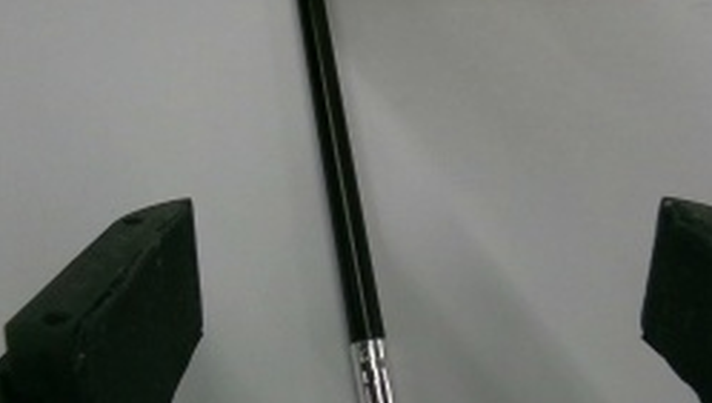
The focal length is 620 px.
d(the brush at <344, 210>, the spot at pixel <438, 147>) ... 30 mm.
farther from viewpoint the spot at pixel <307, 344> vs the spot at pixel <52, 72> ... The spot at pixel <52, 72>.
the spot at pixel <70, 18> depth ... 162 mm.
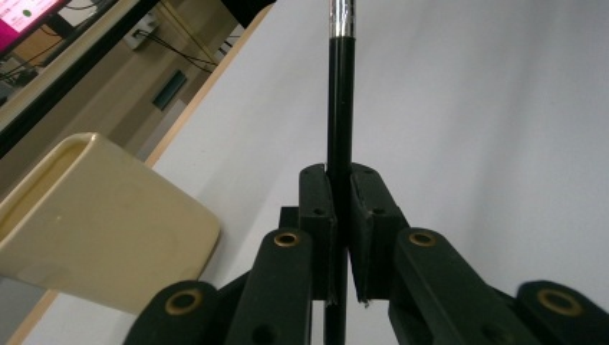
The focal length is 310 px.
d(the black pen at <341, 108>, the spot at pixel <417, 72>) ... 163 mm.
farther from viewpoint the spot at pixel <417, 72> vs the black pen at <341, 108> ... The spot at pixel <417, 72>.
the spot at pixel <111, 217> depth ... 173 mm.
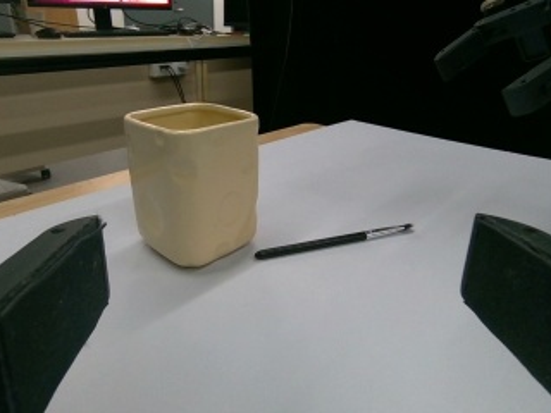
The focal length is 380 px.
d(the cup at <193, 195>, the spot at pixel <283, 298>) ... 94 mm.
farther from viewpoint the cup at <193, 195> vs the spot at pixel <21, 19> ... The spot at pixel <21, 19>.
the spot at pixel <174, 135> depth ... 231 mm.
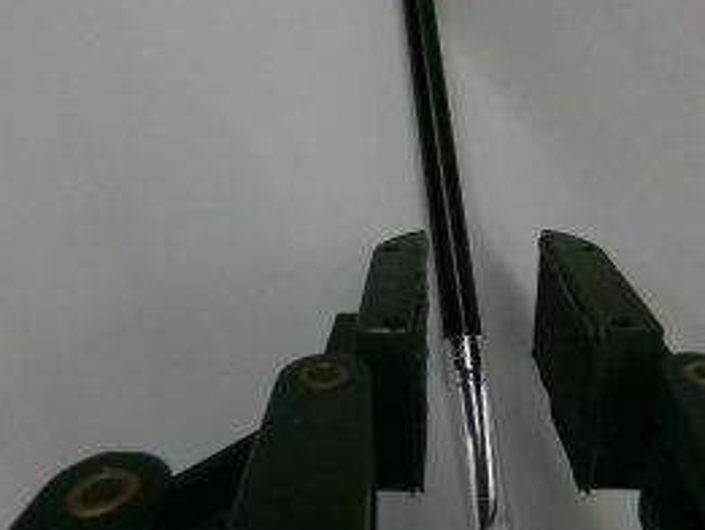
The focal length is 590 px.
d(the brush at <444, 193>, the table at <106, 125>) ... 74 mm.
farther from viewpoint the spot at pixel <582, 339> vs the spot at pixel <290, 193> ... The spot at pixel <290, 193>.
the table at <106, 125> depth ... 133 mm.
